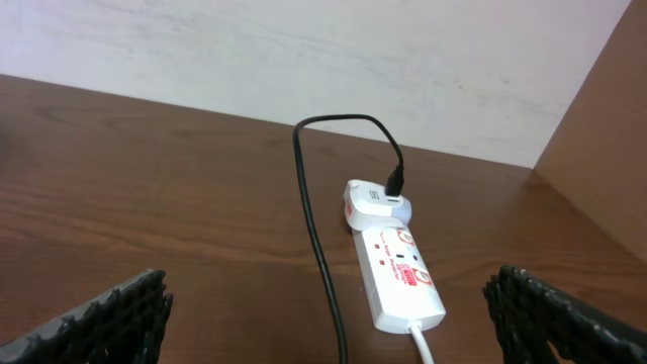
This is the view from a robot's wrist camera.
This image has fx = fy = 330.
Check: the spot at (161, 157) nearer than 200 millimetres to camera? No.
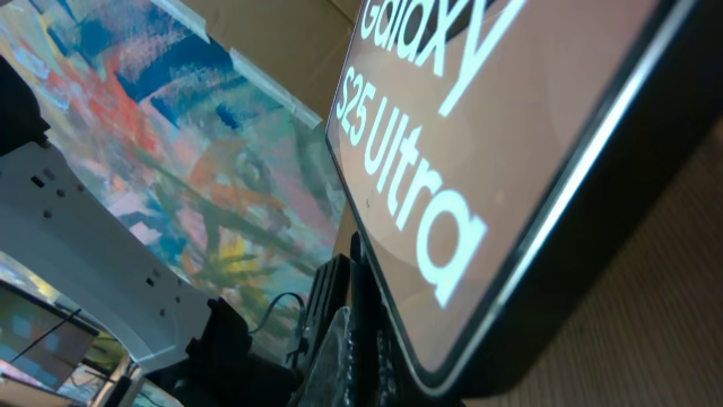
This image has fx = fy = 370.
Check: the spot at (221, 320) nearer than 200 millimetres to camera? No.
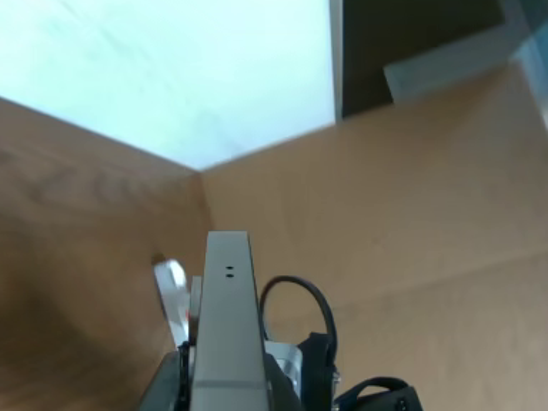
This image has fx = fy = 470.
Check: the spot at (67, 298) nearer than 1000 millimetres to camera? Yes.
